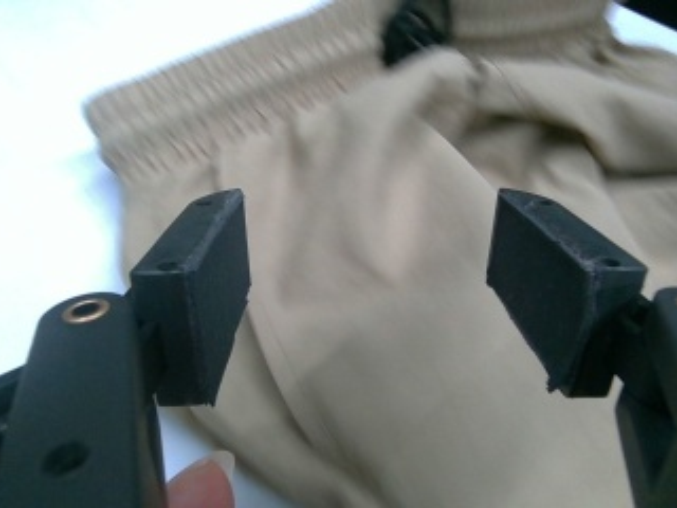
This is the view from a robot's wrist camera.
Of the point at x=276, y=252 and the point at x=453, y=439, the lower depth value goes to the point at x=453, y=439.
In camera coordinates, the point at x=305, y=343 has a depth of 17 centimeters.
Straight-line distance, the point at x=453, y=439 to the point at x=276, y=252: 10 centimeters.
The photo places the point at x=593, y=331 at a depth of 8 centimeters.
The direct distance between the point at x=231, y=261 and the point at x=216, y=265 works out to 1 centimeter.
As the crow flies, the point at x=593, y=331 to the point at x=305, y=343 is 11 centimeters.
The estimated depth of the point at x=216, y=265 from the camera is 9 centimeters.
